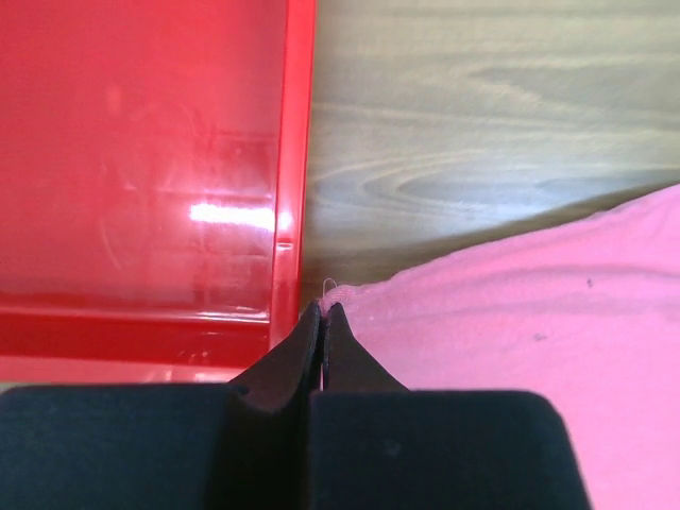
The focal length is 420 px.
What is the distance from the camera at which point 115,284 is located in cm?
27.3

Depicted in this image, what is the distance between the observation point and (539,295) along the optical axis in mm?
284

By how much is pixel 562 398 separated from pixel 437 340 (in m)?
0.101

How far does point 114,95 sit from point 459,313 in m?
0.268

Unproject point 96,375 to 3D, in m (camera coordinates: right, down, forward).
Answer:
(-0.124, 0.058, 0.206)

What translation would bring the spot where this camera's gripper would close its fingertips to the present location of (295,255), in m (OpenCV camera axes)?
(-0.016, -0.021, 0.052)

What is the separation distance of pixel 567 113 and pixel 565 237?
0.277 feet

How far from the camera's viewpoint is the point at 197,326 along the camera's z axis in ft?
0.872

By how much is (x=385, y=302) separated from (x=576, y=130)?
0.576ft

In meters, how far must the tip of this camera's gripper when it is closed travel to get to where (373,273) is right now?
0.135

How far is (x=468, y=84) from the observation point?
10.90 inches

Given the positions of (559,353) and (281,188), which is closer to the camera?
(281,188)

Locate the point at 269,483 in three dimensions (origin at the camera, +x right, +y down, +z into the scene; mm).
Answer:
(-10, 31, 57)

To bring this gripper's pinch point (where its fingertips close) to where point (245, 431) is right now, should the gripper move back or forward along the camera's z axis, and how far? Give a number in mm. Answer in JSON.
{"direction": "back", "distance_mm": 105}

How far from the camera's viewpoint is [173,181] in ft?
0.887

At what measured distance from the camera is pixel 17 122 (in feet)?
0.867

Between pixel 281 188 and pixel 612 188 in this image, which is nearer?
pixel 281 188

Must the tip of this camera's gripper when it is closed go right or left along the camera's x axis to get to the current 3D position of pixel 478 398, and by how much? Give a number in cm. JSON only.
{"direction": "right", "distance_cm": 1.7}

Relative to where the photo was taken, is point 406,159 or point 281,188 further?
point 406,159

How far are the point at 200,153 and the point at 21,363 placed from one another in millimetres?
153

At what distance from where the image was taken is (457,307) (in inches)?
11.02

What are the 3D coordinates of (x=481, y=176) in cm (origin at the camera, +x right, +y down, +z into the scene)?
(9.4, -5.6, 28.0)

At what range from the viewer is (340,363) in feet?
0.298

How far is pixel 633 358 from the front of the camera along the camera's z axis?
0.952 ft

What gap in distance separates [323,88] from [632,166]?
21.8 centimetres
